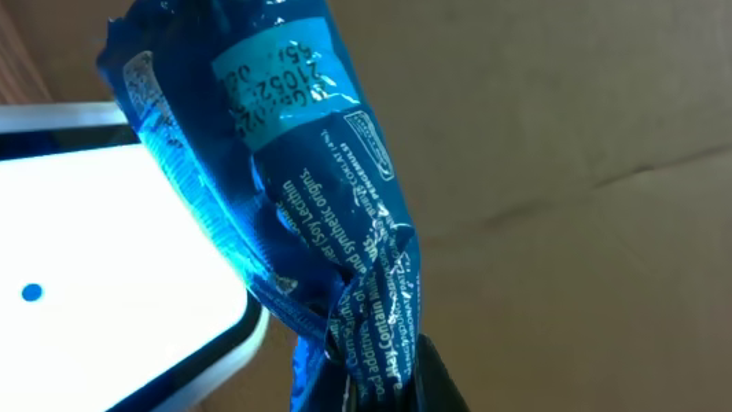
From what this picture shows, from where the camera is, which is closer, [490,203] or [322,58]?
[322,58]

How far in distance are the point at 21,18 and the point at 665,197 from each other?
305 mm

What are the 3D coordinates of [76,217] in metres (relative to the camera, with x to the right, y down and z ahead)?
(-0.070, 0.003, 0.109)

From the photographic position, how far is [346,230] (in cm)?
7.7

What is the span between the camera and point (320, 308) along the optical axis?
0.082 m

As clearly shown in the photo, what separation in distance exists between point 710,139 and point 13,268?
0.250 m

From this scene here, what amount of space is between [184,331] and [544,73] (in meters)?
0.172

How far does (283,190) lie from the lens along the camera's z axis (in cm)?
7.8

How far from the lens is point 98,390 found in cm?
10.4

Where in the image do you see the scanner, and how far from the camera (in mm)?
(70, 253), 106 mm

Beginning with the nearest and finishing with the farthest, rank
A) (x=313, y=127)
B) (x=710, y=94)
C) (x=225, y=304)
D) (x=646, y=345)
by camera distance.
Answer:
(x=313, y=127) → (x=225, y=304) → (x=710, y=94) → (x=646, y=345)

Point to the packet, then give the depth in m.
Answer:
[295,129], 0.078 m

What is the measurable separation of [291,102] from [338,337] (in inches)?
1.63

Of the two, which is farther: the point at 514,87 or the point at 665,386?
the point at 665,386

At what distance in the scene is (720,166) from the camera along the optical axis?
0.632 ft

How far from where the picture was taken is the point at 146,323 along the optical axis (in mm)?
117

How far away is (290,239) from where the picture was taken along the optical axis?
0.260 feet

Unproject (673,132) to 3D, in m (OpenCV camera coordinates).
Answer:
(0.137, -0.033, 0.191)

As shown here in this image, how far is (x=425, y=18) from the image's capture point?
192mm
